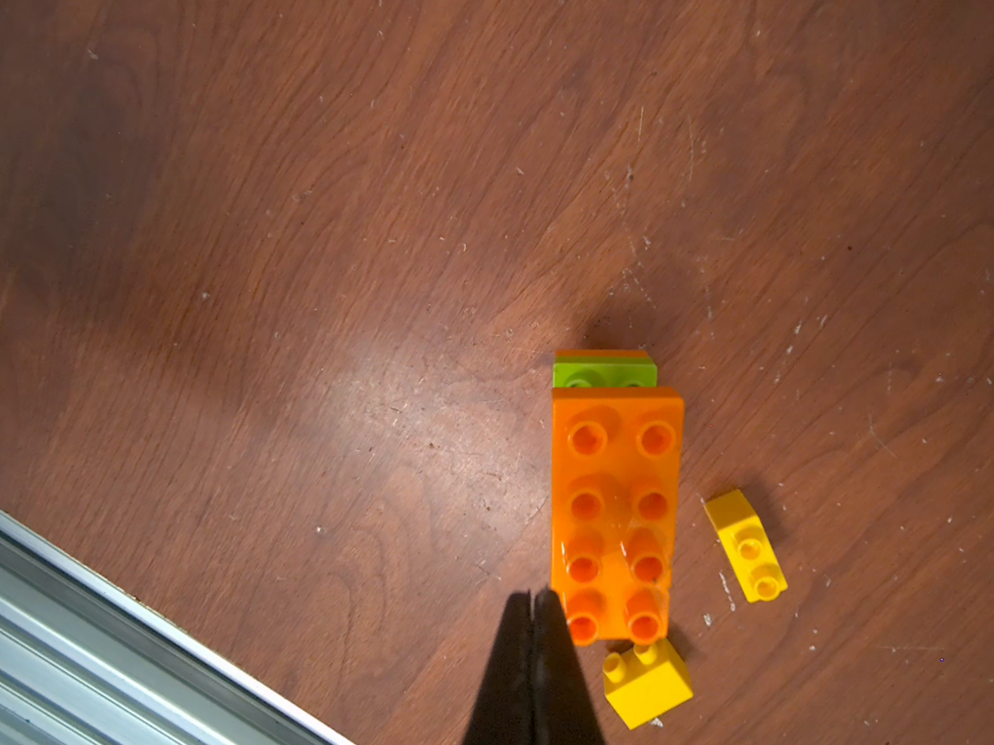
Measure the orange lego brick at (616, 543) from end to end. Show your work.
Real span ≈ 6.6 cm
Edges: (616, 639), (618, 388)
Span in pixels = √((618 - 616)² + (639 - 388)²) = 251 px
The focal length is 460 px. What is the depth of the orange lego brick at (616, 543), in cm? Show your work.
Distance = focal length × real span / span in pixels = 460 × 6.6 / 251 = 12.1 cm
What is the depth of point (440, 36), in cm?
16.2
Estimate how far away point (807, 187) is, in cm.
16.4
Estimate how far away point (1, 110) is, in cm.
17.6
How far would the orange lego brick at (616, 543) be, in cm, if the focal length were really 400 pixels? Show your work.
Distance = focal length × real span / span in pixels = 400 × 6.6 / 251 = 10.5 cm
